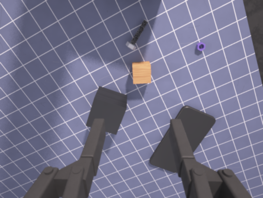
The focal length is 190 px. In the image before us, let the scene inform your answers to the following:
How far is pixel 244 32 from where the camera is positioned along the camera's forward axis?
12.75 inches

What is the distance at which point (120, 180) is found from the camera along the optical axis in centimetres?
46.0

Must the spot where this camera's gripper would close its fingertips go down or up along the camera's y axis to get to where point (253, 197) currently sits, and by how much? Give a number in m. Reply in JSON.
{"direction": "down", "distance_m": 0.226}

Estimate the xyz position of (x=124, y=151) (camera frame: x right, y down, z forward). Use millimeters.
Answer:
(-15, 117, 425)

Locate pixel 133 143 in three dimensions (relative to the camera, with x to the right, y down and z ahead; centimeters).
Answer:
(0.4, 9.6, 41.6)

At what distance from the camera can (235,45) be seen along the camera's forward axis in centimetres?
33.2

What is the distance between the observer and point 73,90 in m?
0.365

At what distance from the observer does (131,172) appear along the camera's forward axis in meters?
0.450

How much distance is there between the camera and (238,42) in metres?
0.330

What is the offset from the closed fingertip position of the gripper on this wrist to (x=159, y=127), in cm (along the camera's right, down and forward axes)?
(5.4, 3.6, 24.8)

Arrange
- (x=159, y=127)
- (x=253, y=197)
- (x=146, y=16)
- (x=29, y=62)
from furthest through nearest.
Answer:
(x=253, y=197) > (x=159, y=127) > (x=29, y=62) > (x=146, y=16)

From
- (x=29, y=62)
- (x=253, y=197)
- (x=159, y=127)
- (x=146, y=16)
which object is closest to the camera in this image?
(x=146, y=16)

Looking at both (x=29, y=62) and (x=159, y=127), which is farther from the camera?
(x=159, y=127)

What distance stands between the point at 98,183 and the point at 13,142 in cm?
21.4

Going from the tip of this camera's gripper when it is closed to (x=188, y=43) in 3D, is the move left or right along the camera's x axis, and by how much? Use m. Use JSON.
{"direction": "right", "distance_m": 0.093}

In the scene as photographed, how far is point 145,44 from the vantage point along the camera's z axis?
33.1 centimetres

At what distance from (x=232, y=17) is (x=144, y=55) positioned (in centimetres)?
15.7

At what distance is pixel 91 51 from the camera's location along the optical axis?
33.5cm

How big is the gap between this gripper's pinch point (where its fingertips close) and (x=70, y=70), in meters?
0.241

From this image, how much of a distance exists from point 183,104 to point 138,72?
0.122 metres

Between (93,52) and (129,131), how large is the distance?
0.174m

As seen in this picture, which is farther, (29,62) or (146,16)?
(29,62)

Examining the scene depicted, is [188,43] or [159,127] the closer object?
[188,43]

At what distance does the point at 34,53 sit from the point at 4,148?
0.757 ft

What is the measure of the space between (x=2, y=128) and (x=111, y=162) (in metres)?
0.241

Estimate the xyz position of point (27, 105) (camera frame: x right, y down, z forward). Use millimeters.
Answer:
(-206, 13, 377)

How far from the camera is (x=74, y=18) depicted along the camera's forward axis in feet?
1.028
